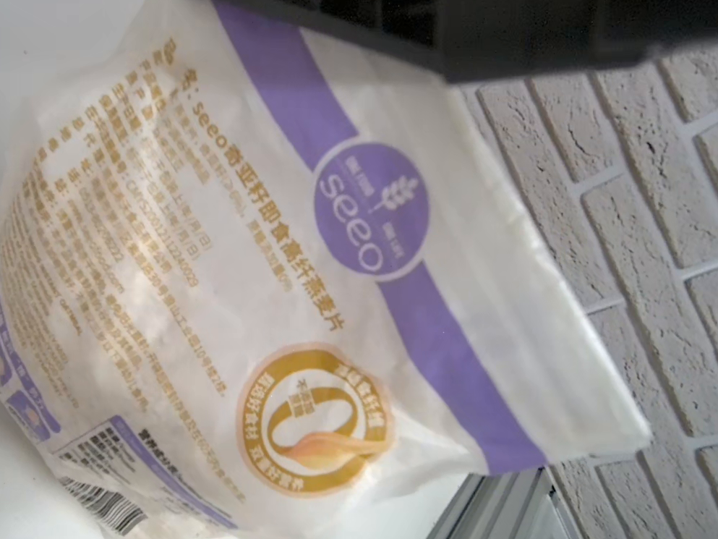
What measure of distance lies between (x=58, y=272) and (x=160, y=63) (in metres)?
0.06

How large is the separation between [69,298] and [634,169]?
693 millimetres

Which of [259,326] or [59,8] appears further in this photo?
[59,8]

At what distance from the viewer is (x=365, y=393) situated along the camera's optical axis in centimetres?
11.8

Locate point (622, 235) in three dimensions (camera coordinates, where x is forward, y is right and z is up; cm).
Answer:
(67.4, 30.6, 3.2)

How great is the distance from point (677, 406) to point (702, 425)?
27mm

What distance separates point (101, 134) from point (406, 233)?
0.263ft

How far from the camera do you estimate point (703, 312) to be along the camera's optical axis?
0.61 m

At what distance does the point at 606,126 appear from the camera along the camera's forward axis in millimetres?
709

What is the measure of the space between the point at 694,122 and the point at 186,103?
677mm

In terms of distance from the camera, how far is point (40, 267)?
12.3cm

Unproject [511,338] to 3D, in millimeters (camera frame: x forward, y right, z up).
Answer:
(107, 30, -14)

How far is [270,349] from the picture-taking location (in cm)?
11.8

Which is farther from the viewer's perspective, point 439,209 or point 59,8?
point 59,8

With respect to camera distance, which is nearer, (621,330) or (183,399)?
(183,399)

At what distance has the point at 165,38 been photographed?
114 millimetres

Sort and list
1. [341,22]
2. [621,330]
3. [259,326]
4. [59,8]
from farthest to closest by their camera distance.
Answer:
[621,330] → [59,8] → [259,326] → [341,22]

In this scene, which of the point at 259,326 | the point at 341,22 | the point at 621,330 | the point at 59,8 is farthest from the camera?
the point at 621,330

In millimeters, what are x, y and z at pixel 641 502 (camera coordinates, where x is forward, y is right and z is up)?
(607, 313, -252)

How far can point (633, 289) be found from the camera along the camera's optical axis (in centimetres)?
65.7

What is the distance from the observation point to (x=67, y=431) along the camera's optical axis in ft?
0.44

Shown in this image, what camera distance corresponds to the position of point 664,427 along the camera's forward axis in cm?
60.9

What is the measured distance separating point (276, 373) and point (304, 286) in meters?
0.02
